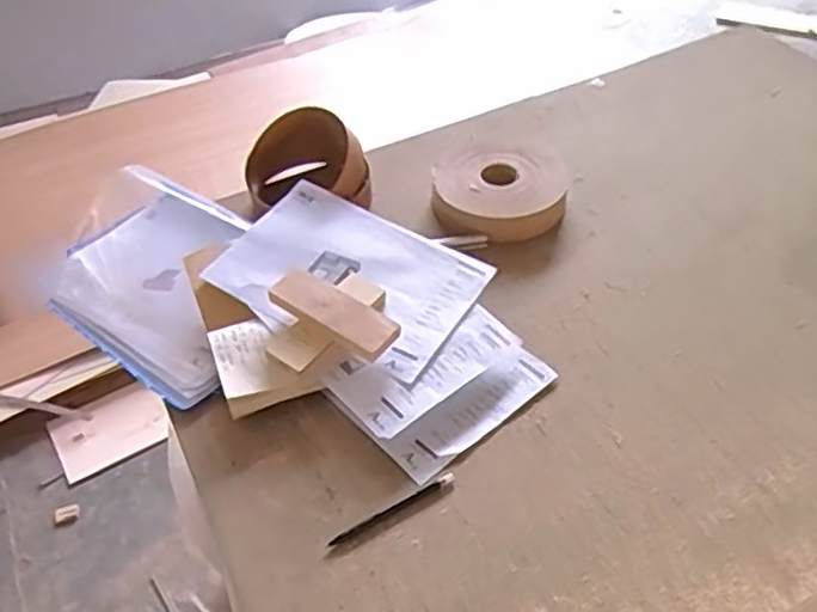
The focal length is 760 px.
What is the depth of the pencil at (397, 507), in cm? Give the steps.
Edges: (326, 545), (453, 475)
Physical size parallel to the image plane ≈ 13.9 cm
Size in pixels = √((453 - 326)² + (545 - 475)²) = 145 px
Depth = focal length · physical size / size in pixels = 760 · 13.9 / 145 = 72.9 cm
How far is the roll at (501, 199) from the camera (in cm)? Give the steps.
Edges: (431, 188), (569, 188)
Physical size parallel to the image plane ≈ 18.9 cm
Size in pixels = 569 - 431 = 138 px
Depth = focal length · physical size / size in pixels = 760 · 18.9 / 138 = 104.1 cm
